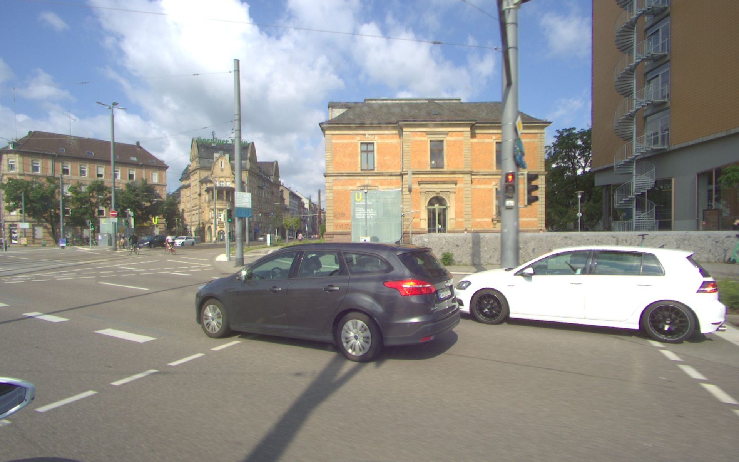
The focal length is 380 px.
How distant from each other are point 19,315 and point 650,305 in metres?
11.7

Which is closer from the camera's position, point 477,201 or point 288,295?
point 288,295

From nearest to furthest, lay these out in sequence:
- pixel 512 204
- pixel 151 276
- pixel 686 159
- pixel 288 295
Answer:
pixel 288 295 → pixel 512 204 → pixel 151 276 → pixel 686 159

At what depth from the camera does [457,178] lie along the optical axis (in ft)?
111

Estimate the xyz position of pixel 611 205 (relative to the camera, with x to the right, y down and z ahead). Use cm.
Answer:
(2059, -267, 3229)

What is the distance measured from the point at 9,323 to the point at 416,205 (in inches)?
1146

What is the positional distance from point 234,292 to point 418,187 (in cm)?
2911

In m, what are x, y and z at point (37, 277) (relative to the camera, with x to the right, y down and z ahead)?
(-12.67, 1.45, 14.40)

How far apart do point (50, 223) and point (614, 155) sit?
80.3 meters

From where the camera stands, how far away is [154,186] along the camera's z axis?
79.2 metres

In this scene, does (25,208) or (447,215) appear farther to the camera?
(25,208)

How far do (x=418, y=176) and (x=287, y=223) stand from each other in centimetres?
3381

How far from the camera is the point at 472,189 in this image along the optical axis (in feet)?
114

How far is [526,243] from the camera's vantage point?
55.7 feet

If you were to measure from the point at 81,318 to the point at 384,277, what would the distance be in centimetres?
676

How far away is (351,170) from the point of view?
1357 inches

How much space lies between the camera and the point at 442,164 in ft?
111

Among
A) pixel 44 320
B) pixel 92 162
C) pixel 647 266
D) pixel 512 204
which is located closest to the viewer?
pixel 647 266

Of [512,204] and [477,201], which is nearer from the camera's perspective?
[512,204]

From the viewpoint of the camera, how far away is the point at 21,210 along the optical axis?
6458 cm

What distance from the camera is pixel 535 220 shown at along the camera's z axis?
34600 millimetres

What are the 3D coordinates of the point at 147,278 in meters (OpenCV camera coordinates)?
(-8.74, 1.54, 14.84)

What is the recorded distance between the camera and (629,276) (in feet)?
19.7
